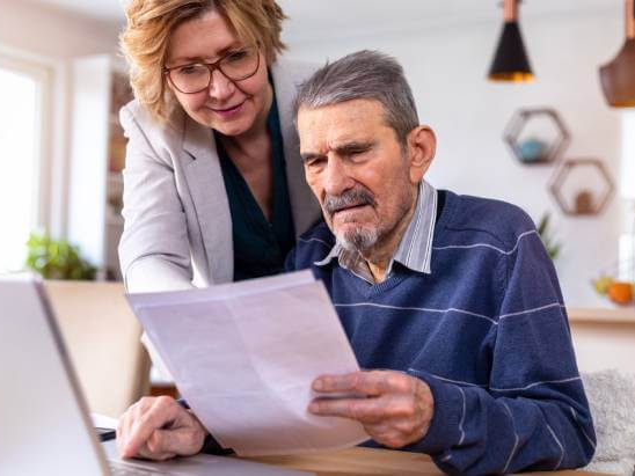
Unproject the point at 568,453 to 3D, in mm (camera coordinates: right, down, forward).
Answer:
(329, 282, 1138)

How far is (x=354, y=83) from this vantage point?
138 cm

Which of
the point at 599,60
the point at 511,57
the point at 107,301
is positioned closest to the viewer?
the point at 107,301

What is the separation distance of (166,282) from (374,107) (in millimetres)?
493

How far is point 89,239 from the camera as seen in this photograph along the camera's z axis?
618cm

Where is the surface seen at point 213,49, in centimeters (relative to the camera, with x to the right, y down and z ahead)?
(-18, -33, 154)

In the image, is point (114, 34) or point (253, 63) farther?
point (114, 34)

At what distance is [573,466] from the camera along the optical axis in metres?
1.16

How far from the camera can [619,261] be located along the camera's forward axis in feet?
19.4

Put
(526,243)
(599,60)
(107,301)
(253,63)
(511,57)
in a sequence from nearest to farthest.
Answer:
(526,243) < (253,63) < (107,301) < (511,57) < (599,60)

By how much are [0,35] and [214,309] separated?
5.50 m

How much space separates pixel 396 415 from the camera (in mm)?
916

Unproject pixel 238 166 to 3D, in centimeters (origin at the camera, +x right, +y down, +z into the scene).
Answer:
(-17, -15, 185)

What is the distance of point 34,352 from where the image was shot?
766mm

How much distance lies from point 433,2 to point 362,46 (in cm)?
116

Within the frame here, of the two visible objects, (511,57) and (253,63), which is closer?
(253,63)

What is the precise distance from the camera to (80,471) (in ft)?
2.77

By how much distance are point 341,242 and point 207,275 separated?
0.48m

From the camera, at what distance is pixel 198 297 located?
0.86 m

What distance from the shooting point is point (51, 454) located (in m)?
0.84

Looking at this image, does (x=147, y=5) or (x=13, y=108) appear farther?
(x=13, y=108)

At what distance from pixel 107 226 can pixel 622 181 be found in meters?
3.61

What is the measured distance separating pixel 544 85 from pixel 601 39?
1.59 feet
